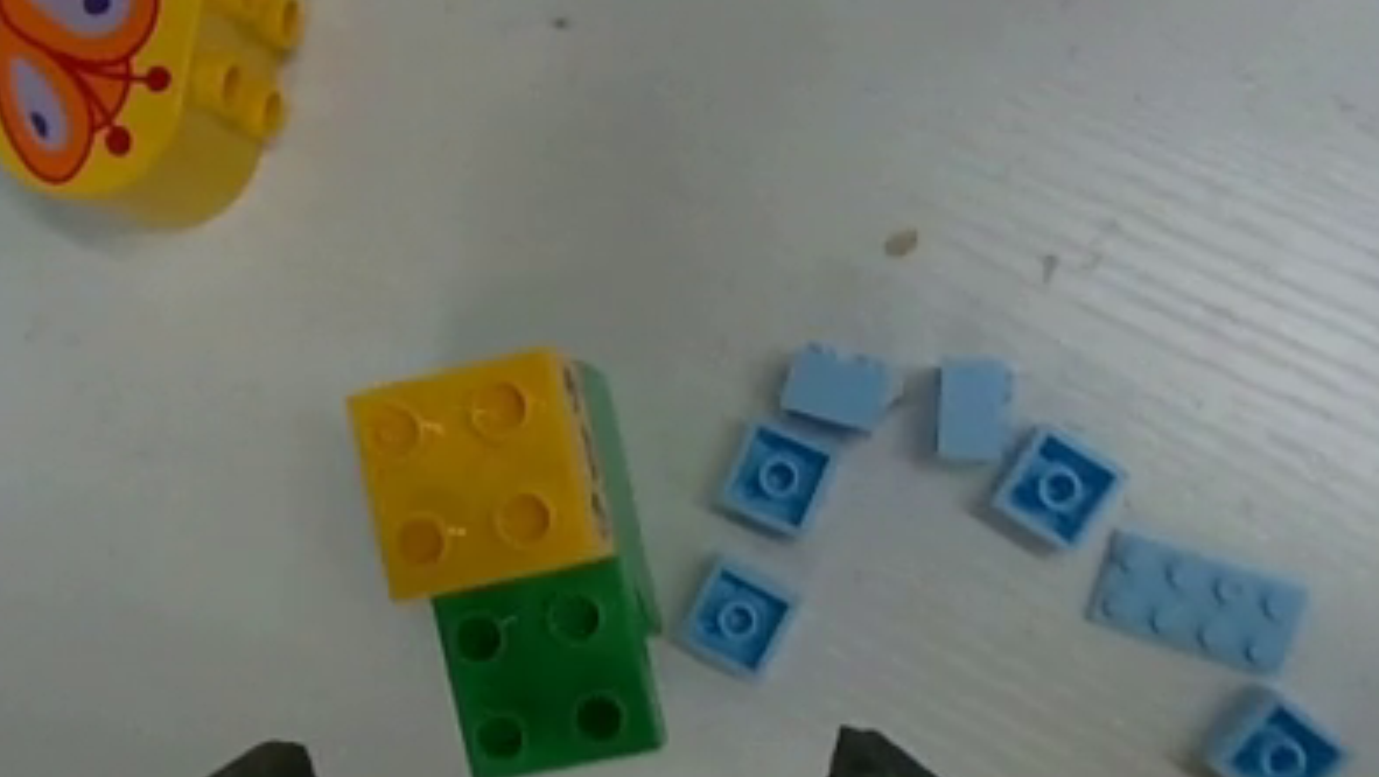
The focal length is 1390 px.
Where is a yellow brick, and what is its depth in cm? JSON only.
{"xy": [484, 488], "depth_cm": 19.8}
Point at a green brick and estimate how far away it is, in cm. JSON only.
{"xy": [547, 656], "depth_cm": 21.5}
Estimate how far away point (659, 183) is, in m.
0.238
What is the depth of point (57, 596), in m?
0.262
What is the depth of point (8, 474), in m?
0.262
